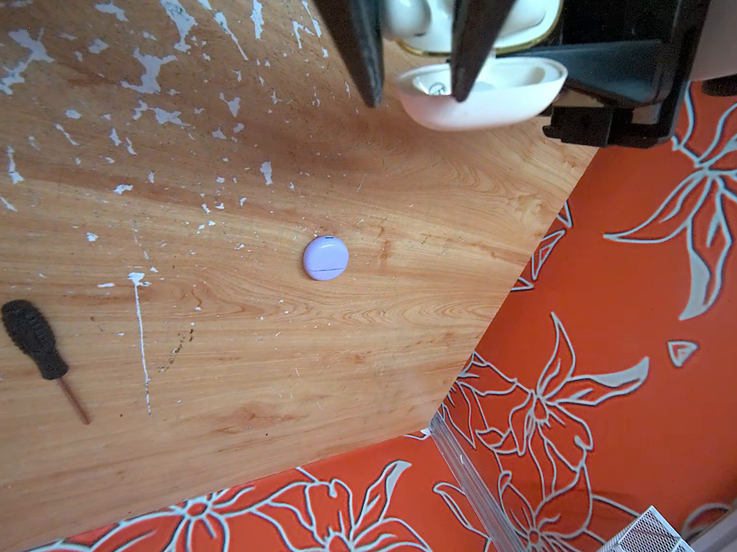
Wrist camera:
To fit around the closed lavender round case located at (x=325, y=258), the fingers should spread 48 millimeters.
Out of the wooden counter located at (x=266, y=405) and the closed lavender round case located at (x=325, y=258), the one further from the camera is the wooden counter.
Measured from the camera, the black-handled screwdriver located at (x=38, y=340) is 259 millimeters away.
